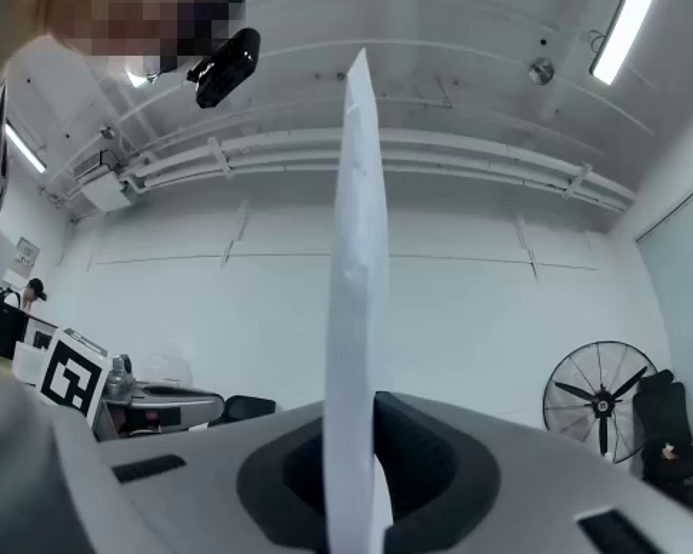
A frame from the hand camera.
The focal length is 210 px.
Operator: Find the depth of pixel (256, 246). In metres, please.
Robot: Looks like 1.76 metres.
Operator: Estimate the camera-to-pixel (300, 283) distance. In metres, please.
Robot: Close to 1.56 metres.
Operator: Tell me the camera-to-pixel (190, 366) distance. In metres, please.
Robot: 1.38 metres from the camera.
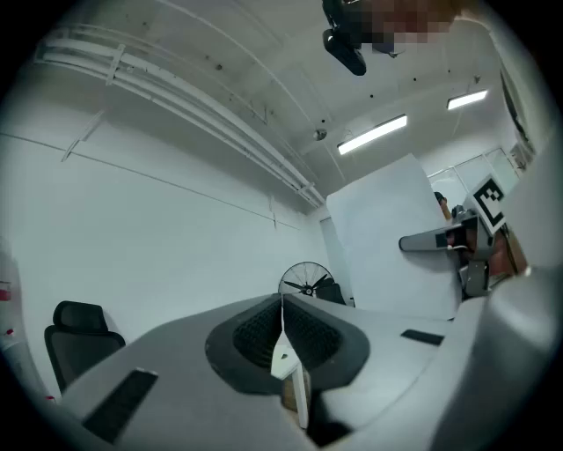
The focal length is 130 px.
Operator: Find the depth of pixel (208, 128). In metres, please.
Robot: Looks like 1.09 metres.
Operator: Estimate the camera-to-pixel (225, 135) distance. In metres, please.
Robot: Close to 1.26 metres.
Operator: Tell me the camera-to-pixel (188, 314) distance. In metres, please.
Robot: 0.79 metres from the camera.
